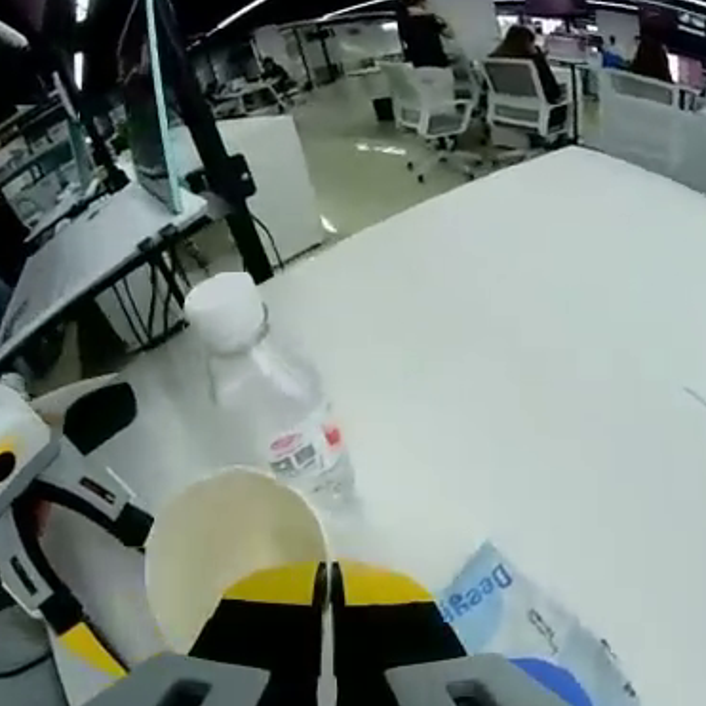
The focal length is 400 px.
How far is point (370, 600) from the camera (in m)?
0.10
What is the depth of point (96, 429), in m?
0.37
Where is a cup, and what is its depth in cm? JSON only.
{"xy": [236, 522], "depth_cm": 13.8}
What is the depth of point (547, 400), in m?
0.28
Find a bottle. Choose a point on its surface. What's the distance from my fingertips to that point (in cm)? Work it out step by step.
Where the fingertips would meet: at (358, 547), depth ≈ 12.8 cm
Bottle: at (265, 389), depth ≈ 17.6 cm
Ahead = object depth - fingertip depth = 17.6 - 12.8 = 4.8 cm
Right of the fingertips ≈ -3.7 cm
Down from the fingertips ≈ -5.3 cm
Straight-line distance = √(ahead² + right² + down²) = √(4.8² + (-3.7)² + (-5.3)²) = 8.1 cm
